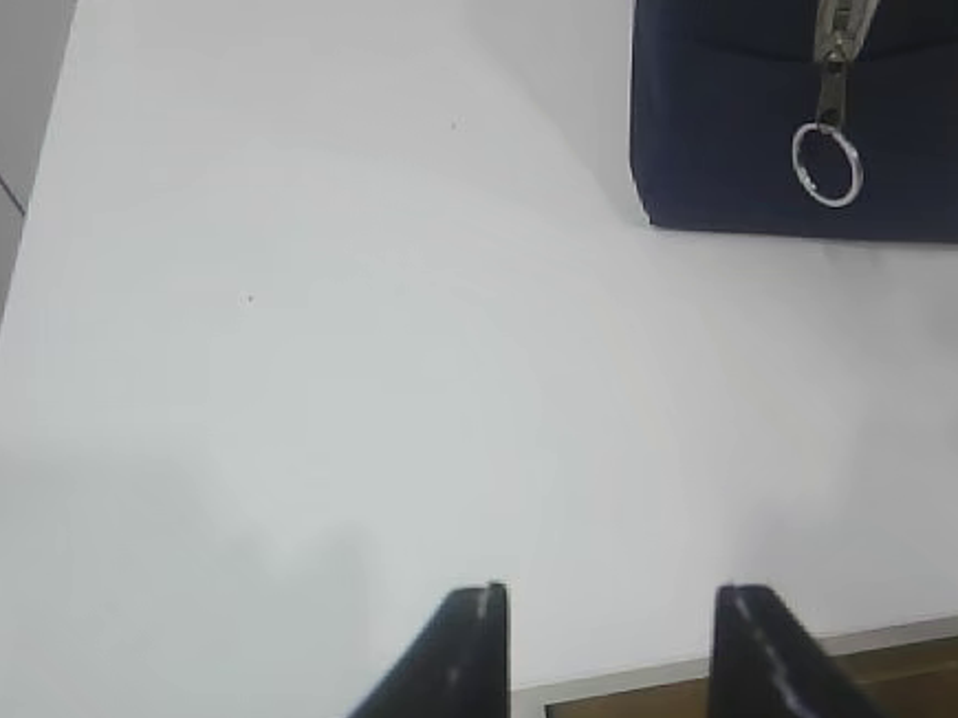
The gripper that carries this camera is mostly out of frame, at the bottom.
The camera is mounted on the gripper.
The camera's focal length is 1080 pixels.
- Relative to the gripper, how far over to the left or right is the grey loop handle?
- right: 71 mm
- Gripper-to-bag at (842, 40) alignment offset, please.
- right: 77 mm, up: 51 mm
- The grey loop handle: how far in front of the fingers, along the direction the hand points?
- 288 mm
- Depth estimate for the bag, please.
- 352 mm
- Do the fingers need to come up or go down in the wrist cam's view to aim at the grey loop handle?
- up
